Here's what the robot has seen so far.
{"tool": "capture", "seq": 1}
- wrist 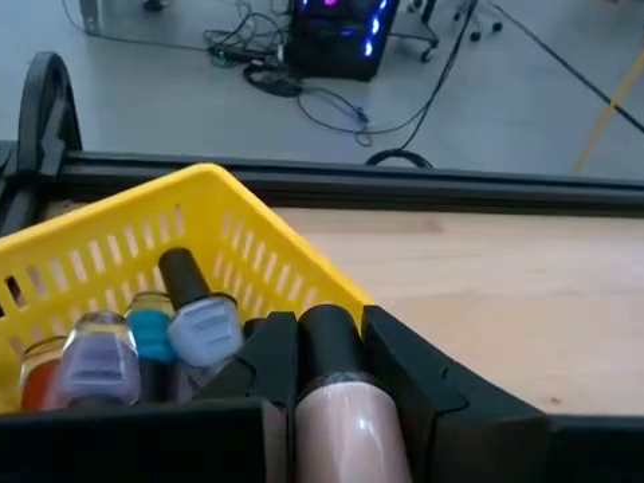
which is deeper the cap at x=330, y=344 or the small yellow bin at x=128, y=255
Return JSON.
{"answer": "small yellow bin"}
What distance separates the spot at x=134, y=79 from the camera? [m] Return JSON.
{"answer_m": 1.9}
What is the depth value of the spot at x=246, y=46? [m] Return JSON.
{"answer_m": 2.3}
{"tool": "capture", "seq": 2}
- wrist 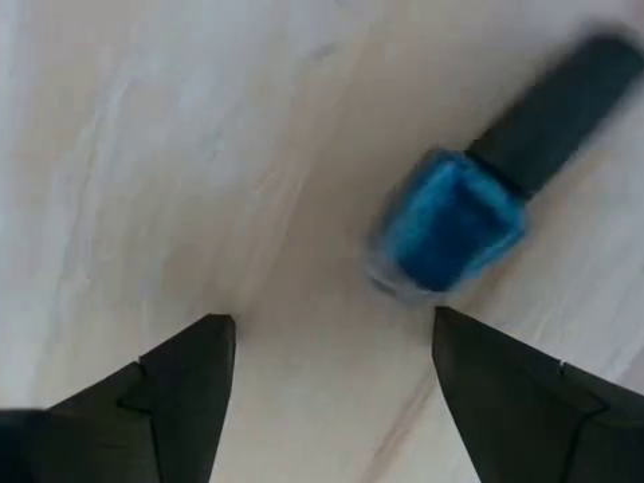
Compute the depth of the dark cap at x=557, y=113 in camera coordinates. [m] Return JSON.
{"answer_m": 0.1}
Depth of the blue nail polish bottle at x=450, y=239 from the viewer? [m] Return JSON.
{"answer_m": 0.1}
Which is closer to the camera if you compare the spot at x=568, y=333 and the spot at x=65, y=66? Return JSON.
{"answer": "spot at x=65, y=66"}
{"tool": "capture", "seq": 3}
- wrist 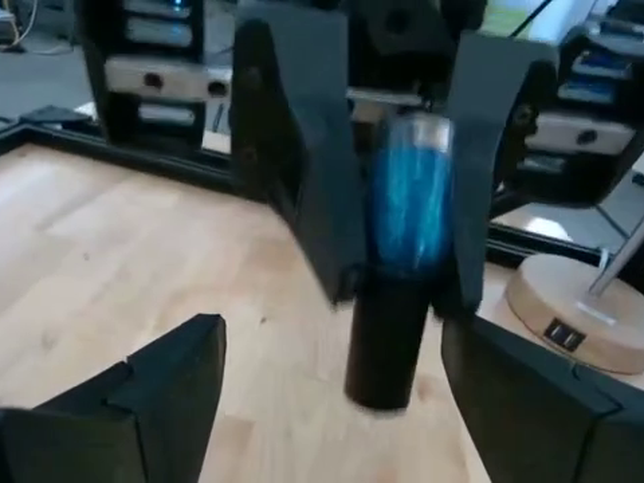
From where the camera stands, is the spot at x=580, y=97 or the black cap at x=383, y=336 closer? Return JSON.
{"answer": "black cap at x=383, y=336"}
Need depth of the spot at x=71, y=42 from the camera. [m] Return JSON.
{"answer_m": 3.9}
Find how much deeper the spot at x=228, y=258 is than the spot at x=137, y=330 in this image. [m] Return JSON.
{"answer_m": 0.1}
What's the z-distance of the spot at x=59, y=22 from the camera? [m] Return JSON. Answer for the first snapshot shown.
{"answer_m": 2.2}
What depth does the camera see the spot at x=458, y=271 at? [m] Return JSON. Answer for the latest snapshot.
{"answer_m": 0.1}
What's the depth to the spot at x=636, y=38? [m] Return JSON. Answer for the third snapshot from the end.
{"answer_m": 4.0}
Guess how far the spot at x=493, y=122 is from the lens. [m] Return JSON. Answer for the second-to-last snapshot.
{"answer_m": 0.1}
